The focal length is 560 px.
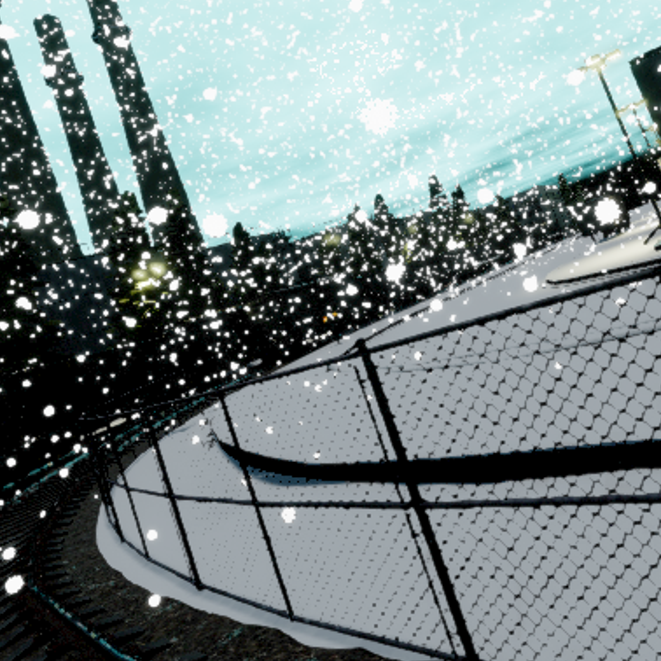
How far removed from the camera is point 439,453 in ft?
25.3

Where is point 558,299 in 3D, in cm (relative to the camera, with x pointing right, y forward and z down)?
(116, 277, -16)

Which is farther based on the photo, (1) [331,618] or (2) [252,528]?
(2) [252,528]

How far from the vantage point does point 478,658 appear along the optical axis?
149 inches

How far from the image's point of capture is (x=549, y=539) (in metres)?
4.96

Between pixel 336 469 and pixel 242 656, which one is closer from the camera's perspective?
pixel 242 656

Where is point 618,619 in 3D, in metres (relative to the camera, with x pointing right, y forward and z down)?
(1.82, 3.75, 1.77)

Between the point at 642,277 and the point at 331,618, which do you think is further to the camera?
the point at 331,618

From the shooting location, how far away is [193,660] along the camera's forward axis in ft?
16.8

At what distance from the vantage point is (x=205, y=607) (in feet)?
21.0

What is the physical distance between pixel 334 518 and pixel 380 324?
35.8 meters

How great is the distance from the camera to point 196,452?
17.2m

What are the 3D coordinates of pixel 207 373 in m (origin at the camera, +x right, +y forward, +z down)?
(-8.24, 39.59, 2.58)

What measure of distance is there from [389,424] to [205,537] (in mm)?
5853

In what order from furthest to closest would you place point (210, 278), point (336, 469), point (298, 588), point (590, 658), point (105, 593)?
1. point (210, 278)
2. point (336, 469)
3. point (105, 593)
4. point (298, 588)
5. point (590, 658)

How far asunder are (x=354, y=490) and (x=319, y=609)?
304 cm

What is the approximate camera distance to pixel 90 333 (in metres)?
46.4

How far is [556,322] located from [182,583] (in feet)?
41.3

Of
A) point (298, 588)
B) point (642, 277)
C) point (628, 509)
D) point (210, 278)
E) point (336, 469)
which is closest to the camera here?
point (642, 277)

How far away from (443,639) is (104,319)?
1850 inches

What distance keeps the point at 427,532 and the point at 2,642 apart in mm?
5942

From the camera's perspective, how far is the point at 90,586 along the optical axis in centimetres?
837

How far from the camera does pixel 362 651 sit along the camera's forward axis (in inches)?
179
